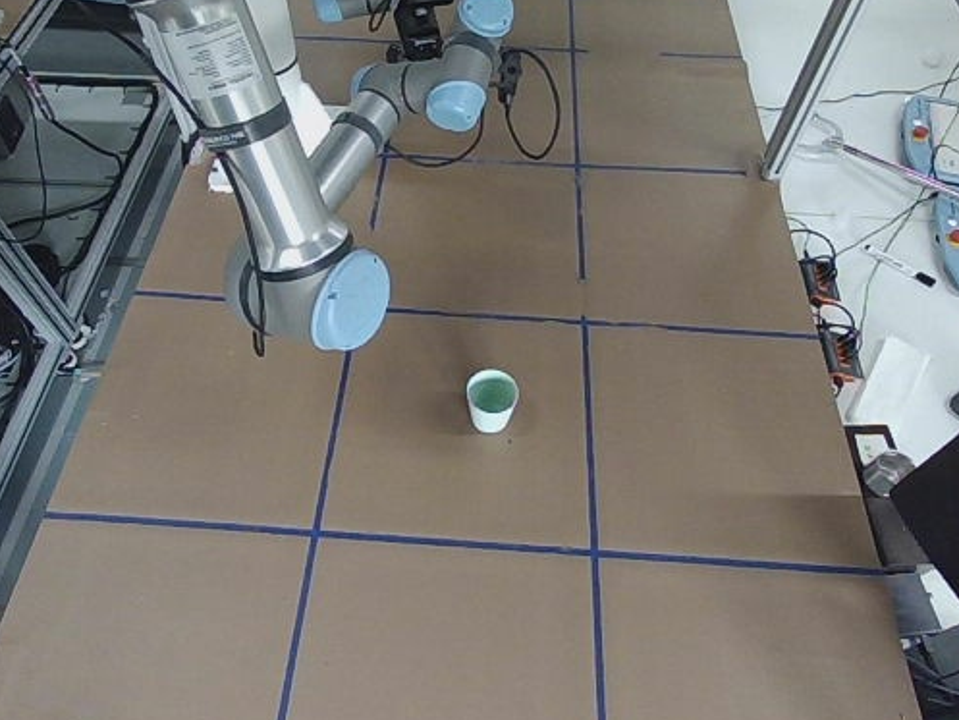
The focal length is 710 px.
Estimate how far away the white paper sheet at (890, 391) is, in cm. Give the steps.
Edges: (868, 380), (913, 402)
Actual size ≈ 8.4 cm
Size in pixels = √((913 − 868)² + (402 − 380)²) = 50 px
Depth = focal length × actual size / size in pixels = 710 × 8.4 / 50 = 119.3 cm
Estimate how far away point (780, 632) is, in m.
0.945
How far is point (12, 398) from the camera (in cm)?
196.9
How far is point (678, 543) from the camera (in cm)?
101.4
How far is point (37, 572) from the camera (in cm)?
99.1
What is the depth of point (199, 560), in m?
1.001
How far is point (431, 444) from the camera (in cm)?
110.1
